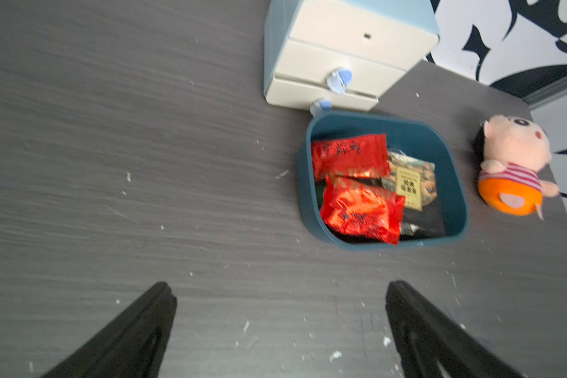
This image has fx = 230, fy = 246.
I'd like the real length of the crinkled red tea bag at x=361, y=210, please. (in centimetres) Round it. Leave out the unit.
9
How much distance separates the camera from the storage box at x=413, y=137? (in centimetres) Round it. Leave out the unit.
37
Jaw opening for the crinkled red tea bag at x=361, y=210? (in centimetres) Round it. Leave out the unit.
6
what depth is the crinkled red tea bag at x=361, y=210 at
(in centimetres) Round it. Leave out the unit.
26
